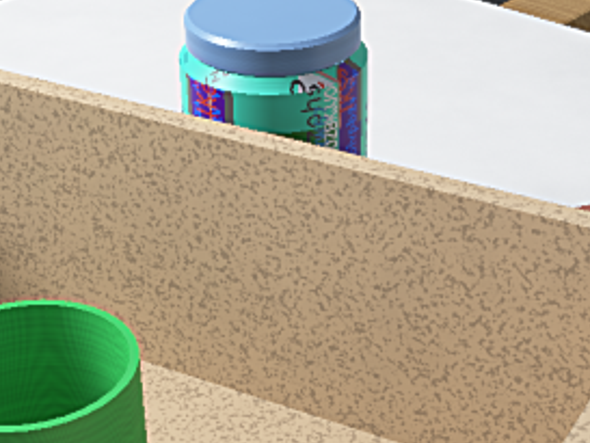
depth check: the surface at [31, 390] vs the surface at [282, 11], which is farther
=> surface at [282, 11]
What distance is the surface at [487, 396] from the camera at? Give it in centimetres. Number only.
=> 55.2
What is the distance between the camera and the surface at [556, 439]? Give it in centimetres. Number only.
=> 54.5
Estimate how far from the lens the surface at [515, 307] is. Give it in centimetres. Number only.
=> 52.7
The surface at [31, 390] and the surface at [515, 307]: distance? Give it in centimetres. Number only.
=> 17.5
